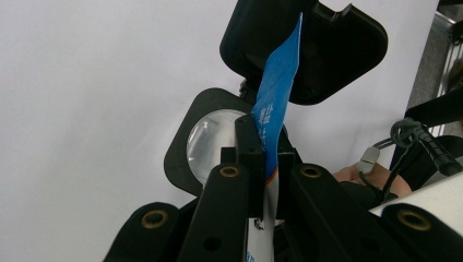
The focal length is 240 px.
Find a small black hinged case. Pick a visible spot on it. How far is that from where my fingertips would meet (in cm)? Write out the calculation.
Where the fingertips would meet: at (252, 135), depth ≈ 11.2 cm
Small black hinged case: at (343, 36), depth ≈ 10.8 cm
Ahead = object depth − fingertip depth = 10.8 − 11.2 = -0.4 cm
Right of the fingertips ≈ 4.1 cm
Down from the fingertips ≈ -4.5 cm
Distance = √(ahead² + right² + down²) = √((-0.4)² + 4.1² + (-4.5)²) = 6.1 cm
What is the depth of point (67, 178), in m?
0.214
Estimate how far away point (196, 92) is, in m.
0.244
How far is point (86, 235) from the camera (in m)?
0.213
